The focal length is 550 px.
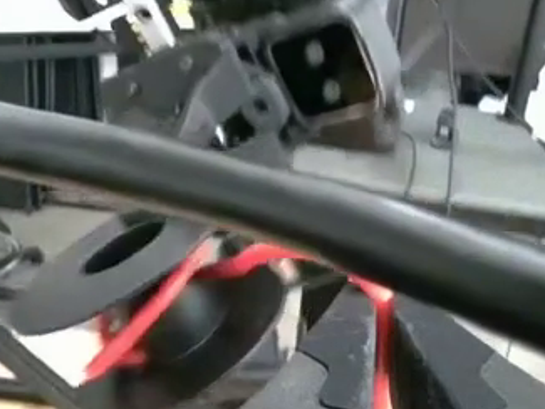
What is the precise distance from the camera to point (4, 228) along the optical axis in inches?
96.91

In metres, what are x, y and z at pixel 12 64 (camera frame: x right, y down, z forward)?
(-1.155, -0.626, 2.558)

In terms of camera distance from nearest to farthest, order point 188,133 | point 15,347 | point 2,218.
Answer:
point 188,133, point 15,347, point 2,218

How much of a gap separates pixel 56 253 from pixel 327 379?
263.8cm

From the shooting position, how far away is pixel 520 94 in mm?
1208

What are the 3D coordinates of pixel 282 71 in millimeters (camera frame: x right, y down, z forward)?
(5, -59, 241)

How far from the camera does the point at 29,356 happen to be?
579 mm

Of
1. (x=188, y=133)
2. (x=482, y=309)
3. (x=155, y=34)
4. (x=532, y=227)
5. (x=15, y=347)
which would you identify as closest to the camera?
(x=482, y=309)

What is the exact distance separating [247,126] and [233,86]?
1.9 cm

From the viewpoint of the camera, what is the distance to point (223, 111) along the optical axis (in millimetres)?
214

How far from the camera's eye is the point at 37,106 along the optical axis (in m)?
2.710

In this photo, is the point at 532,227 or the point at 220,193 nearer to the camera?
the point at 220,193

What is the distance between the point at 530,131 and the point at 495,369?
1.186 m

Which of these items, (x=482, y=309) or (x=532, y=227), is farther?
(x=532, y=227)

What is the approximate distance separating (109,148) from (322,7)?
192 millimetres

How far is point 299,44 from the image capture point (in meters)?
0.234

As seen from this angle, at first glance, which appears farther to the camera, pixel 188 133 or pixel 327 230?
pixel 188 133

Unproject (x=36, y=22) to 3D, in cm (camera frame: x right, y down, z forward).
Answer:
(-105.3, -81.7, 255.6)

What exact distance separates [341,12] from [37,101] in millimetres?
2757

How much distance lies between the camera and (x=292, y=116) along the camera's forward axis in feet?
0.797

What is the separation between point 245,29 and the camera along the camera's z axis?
0.770ft

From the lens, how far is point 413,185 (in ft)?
2.579
